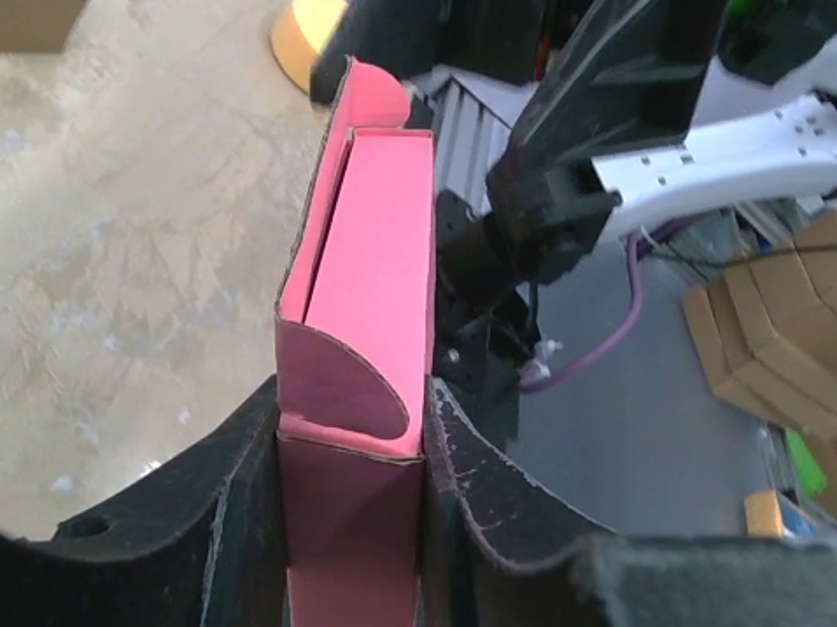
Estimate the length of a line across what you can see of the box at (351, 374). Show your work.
Actual span ~ 2.6 cm
Opposite edges: (277, 372), (426, 377)
Span in pixels = sqrt((426 - 277)**2 + (377 - 372)**2) = 149 px
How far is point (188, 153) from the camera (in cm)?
45.9
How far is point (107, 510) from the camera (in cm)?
7.7
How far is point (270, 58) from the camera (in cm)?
57.5
